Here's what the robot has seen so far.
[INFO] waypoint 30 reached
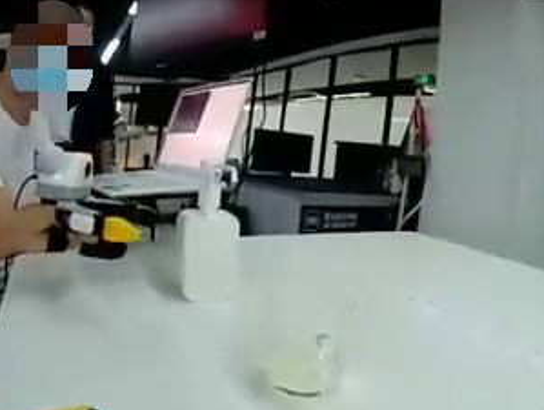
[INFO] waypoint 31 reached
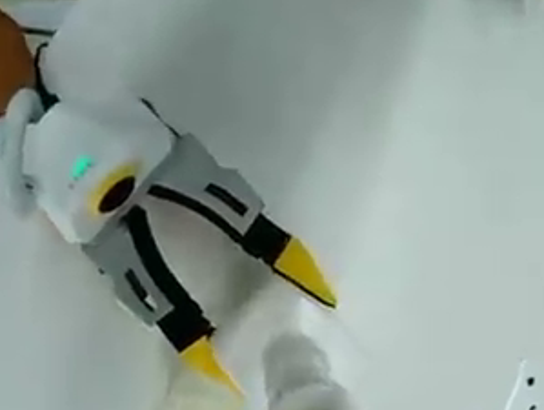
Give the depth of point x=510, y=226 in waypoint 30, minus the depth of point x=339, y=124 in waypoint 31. 1.917 metres
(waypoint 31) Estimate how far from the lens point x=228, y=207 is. 0.219 metres
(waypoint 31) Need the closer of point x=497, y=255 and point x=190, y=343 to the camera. Point x=190, y=343
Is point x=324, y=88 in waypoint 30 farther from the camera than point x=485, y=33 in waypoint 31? Yes
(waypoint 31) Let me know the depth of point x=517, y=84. 0.336 metres
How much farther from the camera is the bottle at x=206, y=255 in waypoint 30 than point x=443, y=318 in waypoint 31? 0.216 metres
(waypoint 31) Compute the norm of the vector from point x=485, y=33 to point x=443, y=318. 0.305 metres
